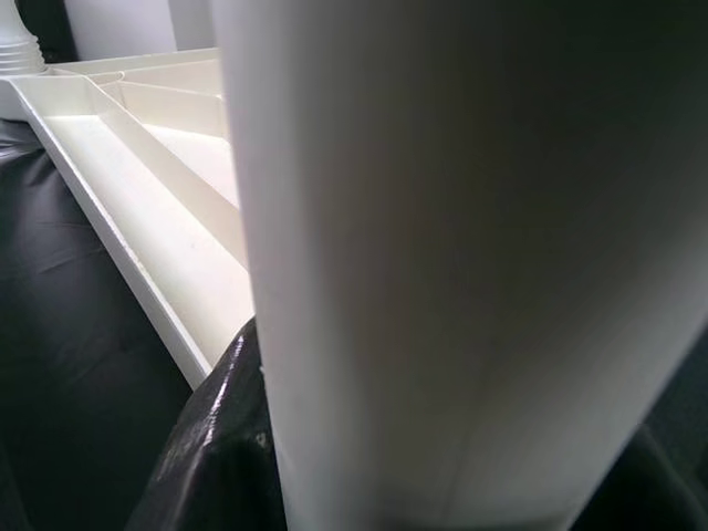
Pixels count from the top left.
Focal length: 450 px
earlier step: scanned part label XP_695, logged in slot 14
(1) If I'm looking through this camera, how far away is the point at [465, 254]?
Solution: roughly 1.9 in
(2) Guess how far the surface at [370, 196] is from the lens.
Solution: roughly 1.9 in
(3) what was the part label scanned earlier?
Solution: the part label was XP_695.
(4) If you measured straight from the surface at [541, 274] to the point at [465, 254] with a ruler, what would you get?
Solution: roughly 0.3 in
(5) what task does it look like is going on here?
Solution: it's hard to tell for sure, but it may be handling or putting together white plastic parts.
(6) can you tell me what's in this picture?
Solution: a big, smooth whitish surface fills much of the view up close, with a white divided tray-like piece behind it on the left and shiny black material around them.
